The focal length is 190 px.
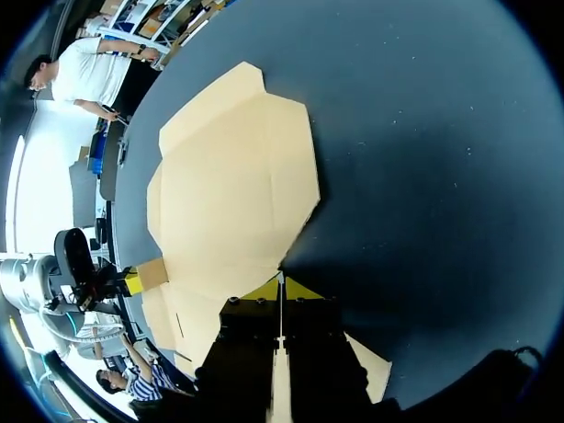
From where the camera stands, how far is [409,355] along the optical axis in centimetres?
7.5

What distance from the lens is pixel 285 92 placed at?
12.7cm

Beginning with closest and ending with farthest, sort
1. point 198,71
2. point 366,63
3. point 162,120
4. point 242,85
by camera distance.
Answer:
point 366,63 → point 242,85 → point 198,71 → point 162,120

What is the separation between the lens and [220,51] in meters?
0.18

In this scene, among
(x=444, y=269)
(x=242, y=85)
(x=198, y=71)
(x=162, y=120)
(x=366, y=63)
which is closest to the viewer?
(x=444, y=269)

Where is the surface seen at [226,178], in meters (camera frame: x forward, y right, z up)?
(0.156, -0.046, 0.027)

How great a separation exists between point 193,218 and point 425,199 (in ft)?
0.64

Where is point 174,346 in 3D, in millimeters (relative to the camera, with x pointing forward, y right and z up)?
(234, -184, -230)

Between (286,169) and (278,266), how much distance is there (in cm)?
6.4

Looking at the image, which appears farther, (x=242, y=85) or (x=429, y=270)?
(x=242, y=85)

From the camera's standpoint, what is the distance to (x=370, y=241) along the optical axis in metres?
0.10

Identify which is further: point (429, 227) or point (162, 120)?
point (162, 120)

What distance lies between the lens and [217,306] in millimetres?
166

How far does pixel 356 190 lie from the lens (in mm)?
101

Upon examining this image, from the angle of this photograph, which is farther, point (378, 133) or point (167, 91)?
point (167, 91)

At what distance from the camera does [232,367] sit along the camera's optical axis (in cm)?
4.7

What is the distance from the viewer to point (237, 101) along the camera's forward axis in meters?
0.15

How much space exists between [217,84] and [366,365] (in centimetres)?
28.5

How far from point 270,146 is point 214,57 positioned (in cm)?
19.2

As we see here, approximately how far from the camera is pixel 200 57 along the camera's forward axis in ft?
0.70

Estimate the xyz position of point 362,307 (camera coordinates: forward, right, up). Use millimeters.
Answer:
(96, 47, -56)

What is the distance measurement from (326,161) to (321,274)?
0.07 meters

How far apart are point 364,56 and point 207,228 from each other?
0.631 ft
